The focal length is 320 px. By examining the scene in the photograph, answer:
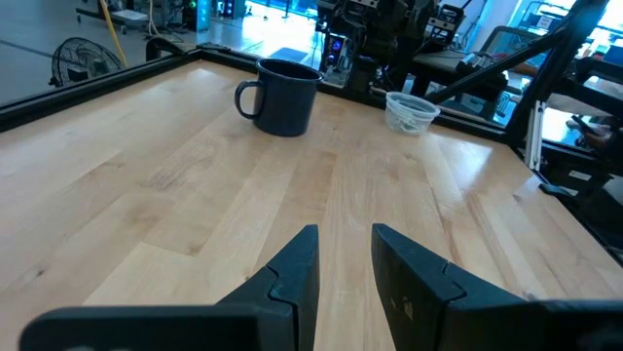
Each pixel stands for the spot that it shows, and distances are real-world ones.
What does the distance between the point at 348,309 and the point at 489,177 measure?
1.331 ft

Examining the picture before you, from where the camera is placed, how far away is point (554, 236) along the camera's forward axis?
413 mm

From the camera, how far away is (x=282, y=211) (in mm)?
330

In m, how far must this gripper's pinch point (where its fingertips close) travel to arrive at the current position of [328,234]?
0.210

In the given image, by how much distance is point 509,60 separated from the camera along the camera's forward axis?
0.635 m

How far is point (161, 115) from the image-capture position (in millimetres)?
449

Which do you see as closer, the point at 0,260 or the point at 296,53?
the point at 0,260

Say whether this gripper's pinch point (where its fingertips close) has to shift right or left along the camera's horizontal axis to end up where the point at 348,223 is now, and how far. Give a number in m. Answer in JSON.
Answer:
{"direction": "right", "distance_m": 0.026}

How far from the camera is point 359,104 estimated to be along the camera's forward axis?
2.318ft

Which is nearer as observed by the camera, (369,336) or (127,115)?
(369,336)

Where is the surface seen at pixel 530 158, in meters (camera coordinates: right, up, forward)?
(0.428, 0.041, 0.619)

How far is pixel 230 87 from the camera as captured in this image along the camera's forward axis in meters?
0.613

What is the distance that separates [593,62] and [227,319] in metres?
0.999

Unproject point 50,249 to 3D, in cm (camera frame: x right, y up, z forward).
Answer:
(-19.5, -5.2, 23.0)

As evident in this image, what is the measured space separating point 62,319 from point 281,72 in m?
0.491

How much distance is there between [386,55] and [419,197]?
380 mm

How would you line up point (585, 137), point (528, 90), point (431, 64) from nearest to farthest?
1. point (528, 90)
2. point (585, 137)
3. point (431, 64)

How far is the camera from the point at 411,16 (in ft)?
1.604

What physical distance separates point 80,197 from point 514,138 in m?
0.778

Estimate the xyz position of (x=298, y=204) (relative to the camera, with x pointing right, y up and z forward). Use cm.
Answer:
(-1.7, -2.7, 34.7)

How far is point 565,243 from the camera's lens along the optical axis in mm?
405

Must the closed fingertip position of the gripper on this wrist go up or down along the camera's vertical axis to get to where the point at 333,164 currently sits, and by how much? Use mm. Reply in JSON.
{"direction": "up", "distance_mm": 40}

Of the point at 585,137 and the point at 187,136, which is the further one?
the point at 585,137

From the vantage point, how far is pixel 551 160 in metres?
0.667

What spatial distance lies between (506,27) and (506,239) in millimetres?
2322

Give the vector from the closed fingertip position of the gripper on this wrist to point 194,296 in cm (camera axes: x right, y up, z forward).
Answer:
(-9.6, -6.5, 11.6)

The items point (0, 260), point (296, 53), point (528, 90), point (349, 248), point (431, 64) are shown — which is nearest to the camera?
point (0, 260)
